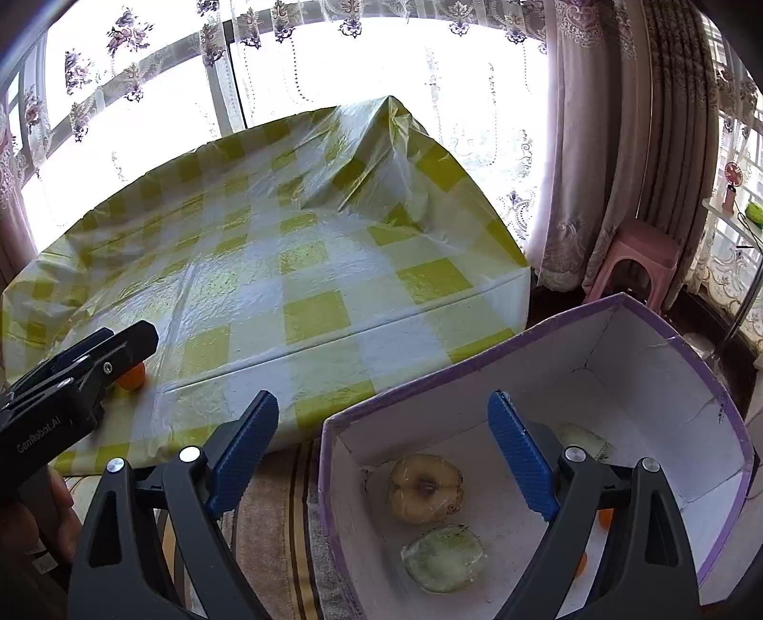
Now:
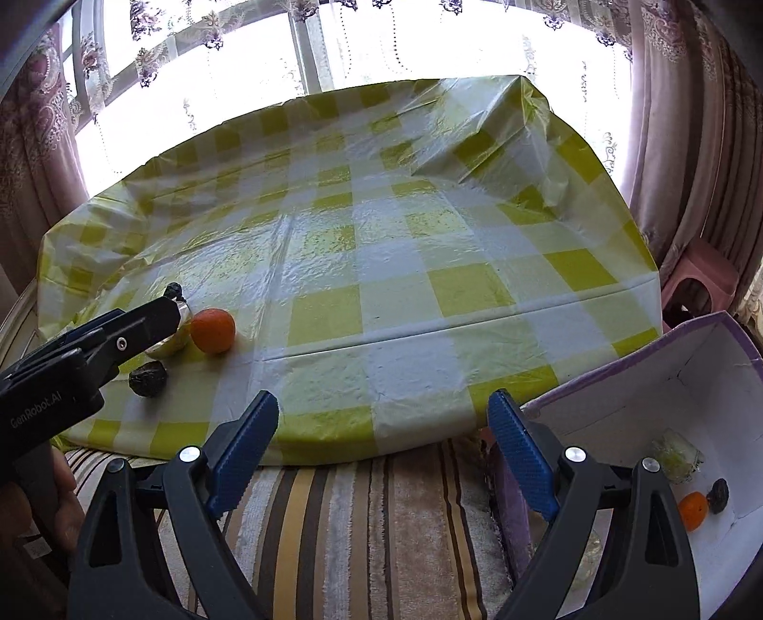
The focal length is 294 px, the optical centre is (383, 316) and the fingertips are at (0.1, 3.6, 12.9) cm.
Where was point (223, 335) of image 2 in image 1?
[138, 375]
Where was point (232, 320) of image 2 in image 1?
[144, 362]
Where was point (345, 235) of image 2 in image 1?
[231, 278]
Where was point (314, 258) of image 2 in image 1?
[205, 303]
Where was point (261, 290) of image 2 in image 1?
[165, 335]
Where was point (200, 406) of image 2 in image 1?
[123, 432]
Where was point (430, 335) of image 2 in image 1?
[274, 361]
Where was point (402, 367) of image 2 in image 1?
[249, 390]
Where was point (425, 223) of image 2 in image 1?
[295, 258]
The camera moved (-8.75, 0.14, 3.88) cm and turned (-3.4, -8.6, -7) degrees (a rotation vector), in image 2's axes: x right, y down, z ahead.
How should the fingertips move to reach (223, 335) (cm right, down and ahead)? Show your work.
In image 1: (138, 375)
Lens distortion: too large to triangulate
Depth ≈ 19.8 cm
Right of the camera ≈ -12.1 cm
Down from the camera ≈ 1.4 cm
Offset = (right, down, depth) − fingertips = (-12.1, 1.4, 19.8) − (0.1, 3.6, 12.9) = (-12.2, -2.2, 6.9) cm
Would the fingertips close on that exact spot? no
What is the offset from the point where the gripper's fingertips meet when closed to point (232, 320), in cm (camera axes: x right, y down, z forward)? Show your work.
In image 1: (144, 362)
Lens distortion: too large to triangulate
Depth ≈ 20.7 cm
Right of the camera ≈ -11.7 cm
Down from the camera ≈ 0.3 cm
Offset = (right, down, depth) − fingertips = (-11.7, 0.3, 20.7) − (0.1, 3.6, 12.9) = (-11.8, -3.3, 7.8) cm
Would the fingertips close on that exact spot? no
